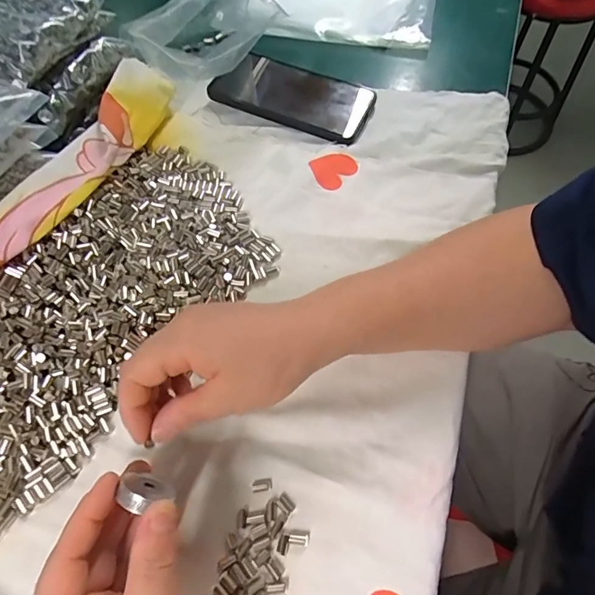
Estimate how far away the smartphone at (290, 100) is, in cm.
45.5
